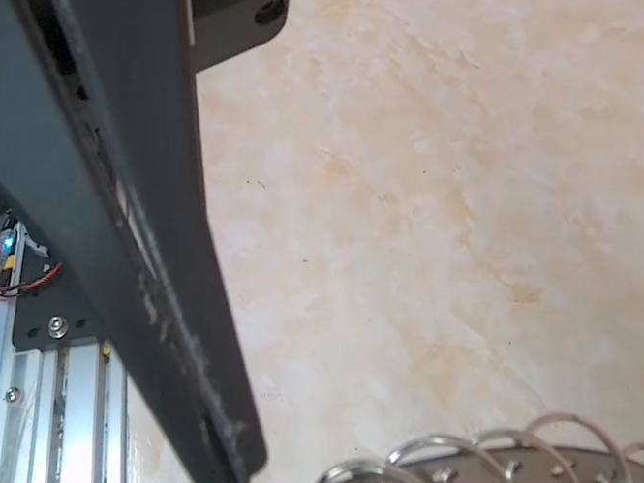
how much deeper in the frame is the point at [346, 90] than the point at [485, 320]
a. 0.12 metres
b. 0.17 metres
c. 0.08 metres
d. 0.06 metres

a

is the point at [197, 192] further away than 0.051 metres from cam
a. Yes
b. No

a

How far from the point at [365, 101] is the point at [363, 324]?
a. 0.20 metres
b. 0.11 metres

a

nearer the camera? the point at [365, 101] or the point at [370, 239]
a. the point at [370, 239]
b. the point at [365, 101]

a

